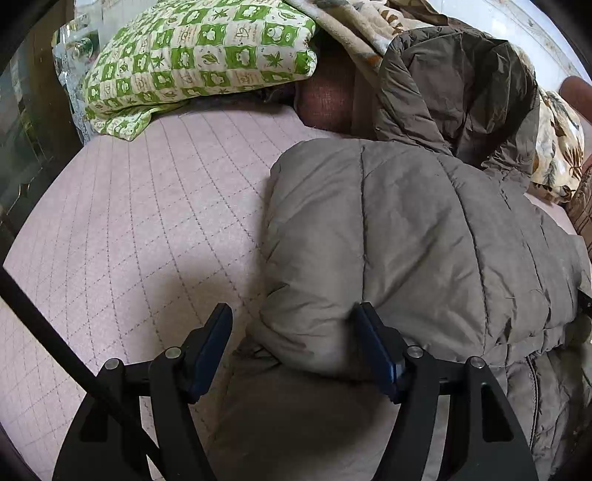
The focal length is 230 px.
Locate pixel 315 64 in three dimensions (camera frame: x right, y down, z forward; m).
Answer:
(0.032, -0.277, 0.263)

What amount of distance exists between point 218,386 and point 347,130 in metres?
0.405

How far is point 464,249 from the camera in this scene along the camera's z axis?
0.105 metres

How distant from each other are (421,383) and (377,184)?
0.119 m

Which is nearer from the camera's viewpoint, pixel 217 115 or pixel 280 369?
pixel 280 369

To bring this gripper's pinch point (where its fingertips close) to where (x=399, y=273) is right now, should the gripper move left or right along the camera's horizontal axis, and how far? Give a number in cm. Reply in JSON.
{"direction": "right", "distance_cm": 5.1}

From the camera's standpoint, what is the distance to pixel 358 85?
0.973ft

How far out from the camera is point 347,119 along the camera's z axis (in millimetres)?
345

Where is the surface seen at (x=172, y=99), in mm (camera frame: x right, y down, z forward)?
(-214, -259, 296)

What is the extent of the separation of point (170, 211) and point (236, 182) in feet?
0.259

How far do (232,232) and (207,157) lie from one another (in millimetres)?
136

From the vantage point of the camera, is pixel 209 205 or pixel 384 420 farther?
pixel 209 205

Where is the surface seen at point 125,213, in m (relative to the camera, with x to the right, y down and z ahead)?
(-0.190, -0.039, 0.204)

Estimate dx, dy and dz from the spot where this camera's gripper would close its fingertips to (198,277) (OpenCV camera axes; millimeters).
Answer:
(-75, -12, 35)

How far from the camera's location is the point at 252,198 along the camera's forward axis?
224 mm

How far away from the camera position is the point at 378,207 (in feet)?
0.410

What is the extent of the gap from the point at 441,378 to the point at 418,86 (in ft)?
1.016

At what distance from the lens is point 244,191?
0.754 feet

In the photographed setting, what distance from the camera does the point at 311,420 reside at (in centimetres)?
8.6

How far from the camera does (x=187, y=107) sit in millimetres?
347

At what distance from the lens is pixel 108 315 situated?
0.135m

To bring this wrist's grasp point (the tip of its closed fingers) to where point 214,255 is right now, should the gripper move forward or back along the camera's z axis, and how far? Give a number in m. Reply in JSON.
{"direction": "forward", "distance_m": 0.049}

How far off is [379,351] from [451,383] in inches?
1.29

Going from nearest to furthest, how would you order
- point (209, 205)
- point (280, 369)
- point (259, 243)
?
1. point (280, 369)
2. point (259, 243)
3. point (209, 205)

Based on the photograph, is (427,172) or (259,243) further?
(259,243)

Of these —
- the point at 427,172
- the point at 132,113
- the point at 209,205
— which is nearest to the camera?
the point at 427,172

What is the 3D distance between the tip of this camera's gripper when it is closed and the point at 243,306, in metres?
0.044
